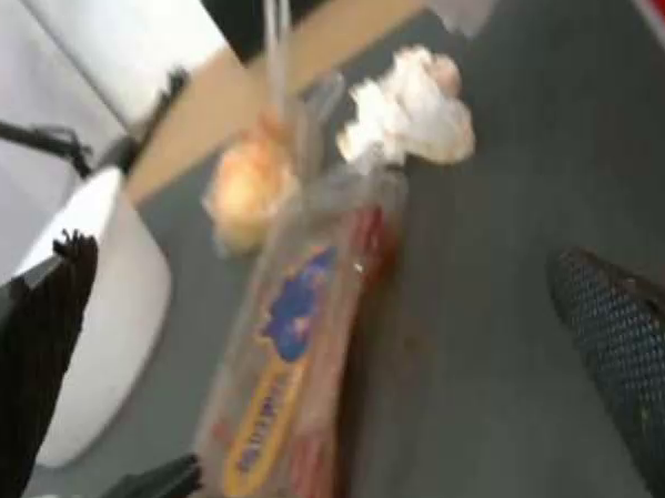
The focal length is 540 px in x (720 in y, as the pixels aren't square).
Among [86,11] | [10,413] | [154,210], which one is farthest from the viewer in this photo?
[86,11]

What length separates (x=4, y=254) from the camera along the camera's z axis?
3.803 ft

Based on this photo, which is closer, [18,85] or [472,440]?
[472,440]

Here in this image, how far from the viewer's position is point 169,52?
94.4 cm

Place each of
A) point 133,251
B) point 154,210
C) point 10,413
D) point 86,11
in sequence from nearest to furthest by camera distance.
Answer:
point 10,413, point 133,251, point 154,210, point 86,11

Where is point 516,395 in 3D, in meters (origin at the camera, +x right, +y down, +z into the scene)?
(0.079, 0.048, 0.243)

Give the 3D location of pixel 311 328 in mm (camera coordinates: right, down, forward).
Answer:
(-12, 33, 301)

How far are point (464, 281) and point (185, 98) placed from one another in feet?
2.27

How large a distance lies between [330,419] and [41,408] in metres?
0.18

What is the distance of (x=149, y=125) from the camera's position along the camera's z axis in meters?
0.91

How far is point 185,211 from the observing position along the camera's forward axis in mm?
584

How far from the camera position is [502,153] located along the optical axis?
1.062 ft

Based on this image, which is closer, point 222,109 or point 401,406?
point 401,406

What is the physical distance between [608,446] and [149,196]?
599 mm

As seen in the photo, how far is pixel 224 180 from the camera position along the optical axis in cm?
43.4

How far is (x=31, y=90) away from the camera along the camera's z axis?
3.427 feet

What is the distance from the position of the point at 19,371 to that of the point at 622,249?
239 millimetres

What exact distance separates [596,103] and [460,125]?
74 mm

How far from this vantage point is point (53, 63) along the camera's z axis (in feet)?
3.27

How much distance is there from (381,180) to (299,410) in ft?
0.41

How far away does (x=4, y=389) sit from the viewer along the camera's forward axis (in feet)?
0.28

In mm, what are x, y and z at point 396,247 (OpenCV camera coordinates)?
(39, 0, 337)

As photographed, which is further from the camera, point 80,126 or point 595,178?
point 80,126
